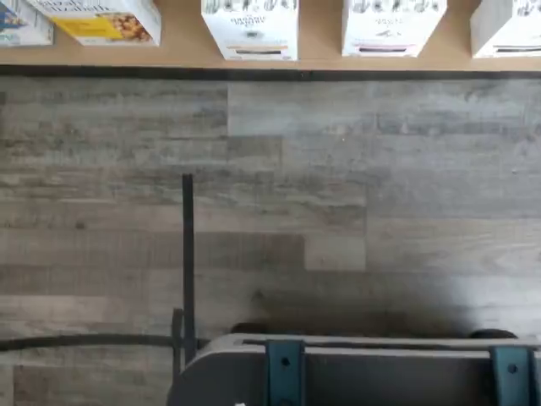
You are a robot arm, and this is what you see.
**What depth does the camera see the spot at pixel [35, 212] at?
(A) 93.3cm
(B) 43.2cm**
A

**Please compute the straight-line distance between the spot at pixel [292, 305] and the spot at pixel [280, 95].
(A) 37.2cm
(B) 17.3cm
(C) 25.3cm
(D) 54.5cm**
A

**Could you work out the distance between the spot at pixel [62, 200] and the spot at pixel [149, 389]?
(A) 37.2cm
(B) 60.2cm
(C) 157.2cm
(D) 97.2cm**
A

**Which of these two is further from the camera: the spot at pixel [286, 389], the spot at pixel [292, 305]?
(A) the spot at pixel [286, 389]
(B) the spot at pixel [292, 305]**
B

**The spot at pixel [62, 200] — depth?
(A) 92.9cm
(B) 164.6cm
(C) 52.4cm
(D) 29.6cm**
A

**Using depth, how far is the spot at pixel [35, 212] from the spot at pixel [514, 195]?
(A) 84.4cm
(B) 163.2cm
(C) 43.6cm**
A

